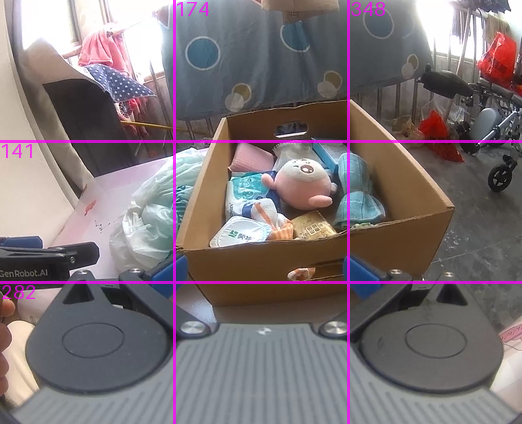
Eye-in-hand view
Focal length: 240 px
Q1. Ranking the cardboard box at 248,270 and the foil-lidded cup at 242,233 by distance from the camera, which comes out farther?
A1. the foil-lidded cup

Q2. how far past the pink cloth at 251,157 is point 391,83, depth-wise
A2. 77 cm

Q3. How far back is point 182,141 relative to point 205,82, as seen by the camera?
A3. 32 cm

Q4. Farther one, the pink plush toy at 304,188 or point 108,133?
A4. point 108,133

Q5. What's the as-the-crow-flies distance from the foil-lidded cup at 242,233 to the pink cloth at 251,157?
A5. 25 cm

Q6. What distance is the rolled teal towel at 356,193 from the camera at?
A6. 36 cm

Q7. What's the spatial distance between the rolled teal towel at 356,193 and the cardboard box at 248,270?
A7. 22 cm

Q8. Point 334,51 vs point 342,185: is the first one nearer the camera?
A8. nope

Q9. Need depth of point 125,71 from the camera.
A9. 128 cm

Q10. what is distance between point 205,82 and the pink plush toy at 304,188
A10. 130 cm

